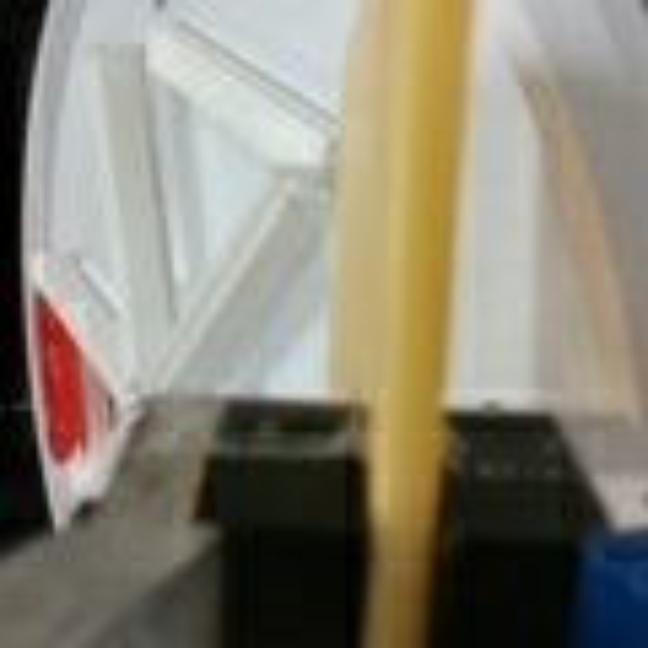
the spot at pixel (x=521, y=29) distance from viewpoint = 10 cm
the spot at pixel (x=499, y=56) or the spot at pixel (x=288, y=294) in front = the spot at pixel (x=499, y=56)
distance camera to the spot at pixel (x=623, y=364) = 9 cm
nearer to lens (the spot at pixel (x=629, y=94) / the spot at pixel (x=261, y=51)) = the spot at pixel (x=629, y=94)
